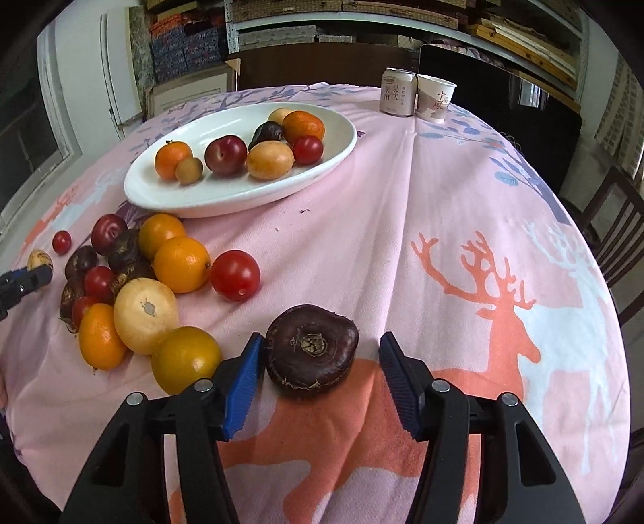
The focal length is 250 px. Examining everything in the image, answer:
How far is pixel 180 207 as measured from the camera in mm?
146

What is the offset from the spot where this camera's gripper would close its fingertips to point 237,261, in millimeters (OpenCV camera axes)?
(-49, -44, 2)

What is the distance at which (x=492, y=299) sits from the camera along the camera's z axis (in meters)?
0.138

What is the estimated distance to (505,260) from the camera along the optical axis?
15.6 cm

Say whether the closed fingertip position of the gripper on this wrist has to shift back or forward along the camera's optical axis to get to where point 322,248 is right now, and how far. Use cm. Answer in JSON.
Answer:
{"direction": "forward", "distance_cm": 3.6}

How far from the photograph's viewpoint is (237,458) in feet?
0.284

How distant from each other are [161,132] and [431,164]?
50.9cm

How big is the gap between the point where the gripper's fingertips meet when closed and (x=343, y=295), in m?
0.029

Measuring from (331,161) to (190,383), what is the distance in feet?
0.564

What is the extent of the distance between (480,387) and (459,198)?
0.163 meters

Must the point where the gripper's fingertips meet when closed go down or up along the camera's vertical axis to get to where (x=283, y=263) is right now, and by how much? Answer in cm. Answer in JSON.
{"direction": "up", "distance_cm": 4.4}

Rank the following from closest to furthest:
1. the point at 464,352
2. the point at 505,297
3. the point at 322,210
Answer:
the point at 464,352, the point at 505,297, the point at 322,210

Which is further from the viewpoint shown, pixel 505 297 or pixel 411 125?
pixel 411 125

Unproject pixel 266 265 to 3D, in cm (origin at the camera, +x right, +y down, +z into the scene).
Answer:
(-3.7, -0.6, 15.8)

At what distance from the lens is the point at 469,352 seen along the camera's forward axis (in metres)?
0.118

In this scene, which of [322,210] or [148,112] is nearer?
[322,210]

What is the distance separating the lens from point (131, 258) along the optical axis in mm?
144

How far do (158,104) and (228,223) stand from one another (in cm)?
151.1

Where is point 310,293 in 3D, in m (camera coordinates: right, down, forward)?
(-0.008, 0.011, 0.142)

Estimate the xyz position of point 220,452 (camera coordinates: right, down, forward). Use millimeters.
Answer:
(-49, 84, 87)

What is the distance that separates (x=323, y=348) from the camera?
102mm

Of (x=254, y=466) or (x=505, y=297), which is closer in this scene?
(x=254, y=466)

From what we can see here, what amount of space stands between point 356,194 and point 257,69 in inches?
48.24

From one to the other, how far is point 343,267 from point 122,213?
257mm

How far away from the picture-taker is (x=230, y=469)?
0.268 ft

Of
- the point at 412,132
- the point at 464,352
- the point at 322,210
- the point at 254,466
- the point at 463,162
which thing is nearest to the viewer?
the point at 254,466

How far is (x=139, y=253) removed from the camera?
0.150 metres
